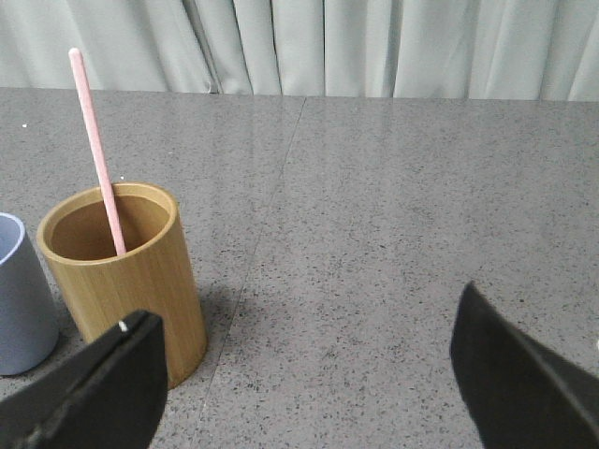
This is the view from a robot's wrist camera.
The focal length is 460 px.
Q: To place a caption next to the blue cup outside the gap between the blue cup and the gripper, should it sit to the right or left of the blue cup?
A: left
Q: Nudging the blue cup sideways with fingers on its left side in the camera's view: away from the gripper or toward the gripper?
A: toward the gripper
